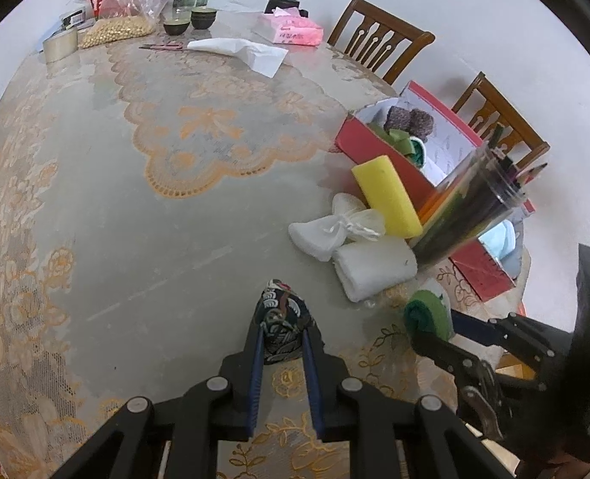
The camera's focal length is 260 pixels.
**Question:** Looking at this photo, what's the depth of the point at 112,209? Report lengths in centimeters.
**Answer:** 17.9cm.

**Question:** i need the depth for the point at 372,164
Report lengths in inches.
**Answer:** 7.2in.

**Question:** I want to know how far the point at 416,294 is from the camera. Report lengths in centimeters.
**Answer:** 18.4cm.

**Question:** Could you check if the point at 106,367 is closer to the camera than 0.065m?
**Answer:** No.

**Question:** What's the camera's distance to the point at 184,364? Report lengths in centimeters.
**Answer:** 14.3cm.

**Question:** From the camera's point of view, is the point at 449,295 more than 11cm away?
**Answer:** Yes.

